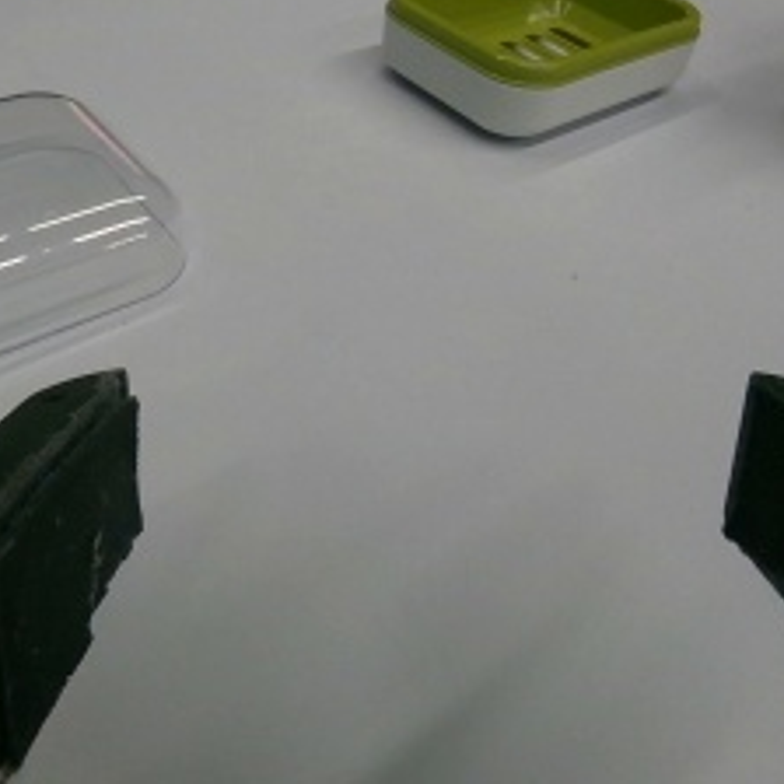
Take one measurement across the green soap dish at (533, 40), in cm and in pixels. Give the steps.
Actual size: about 14.0 cm
Edges: (399, 71), (698, 11)
Size in the image = sqrt((698 - 399)^2 + (71 - 11)^2) = 305 px
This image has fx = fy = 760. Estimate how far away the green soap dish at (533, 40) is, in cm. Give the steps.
Distance from the camera = focal length * actual size / size in the image = 760 * 14.0 / 305 = 34.9 cm
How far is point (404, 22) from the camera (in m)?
0.32
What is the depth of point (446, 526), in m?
0.19
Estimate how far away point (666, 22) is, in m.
0.35
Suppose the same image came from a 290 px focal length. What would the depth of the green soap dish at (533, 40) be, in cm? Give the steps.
Distance from the camera = focal length * actual size / size in the image = 290 * 14.0 / 305 = 13.3 cm
